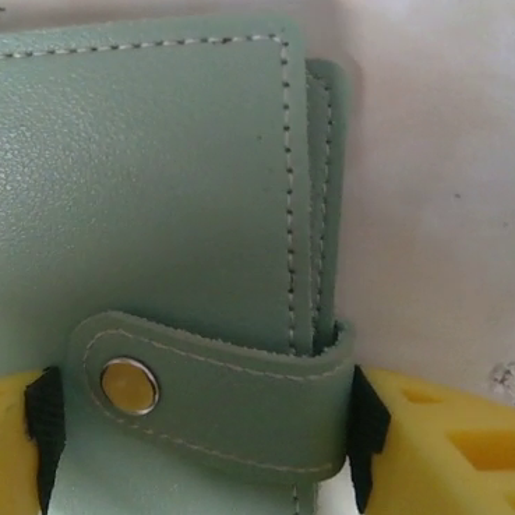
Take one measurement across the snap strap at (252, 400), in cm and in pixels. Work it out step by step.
True span ≈ 4.0 cm
Edge pixels: (84, 392), (347, 405)
Apparent span = √((347 - 84)² + (405 - 392)²) = 263 px
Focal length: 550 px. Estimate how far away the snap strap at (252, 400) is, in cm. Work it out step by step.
Depth = focal length · true span / apparent span = 550 · 4.0 / 263 = 8.4 cm
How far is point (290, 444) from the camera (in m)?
0.08
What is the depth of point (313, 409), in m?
0.08
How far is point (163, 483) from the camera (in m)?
0.09
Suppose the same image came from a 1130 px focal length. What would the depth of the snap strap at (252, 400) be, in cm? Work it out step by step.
Depth = focal length · true span / apparent span = 1130 · 4.0 / 263 = 17.2 cm
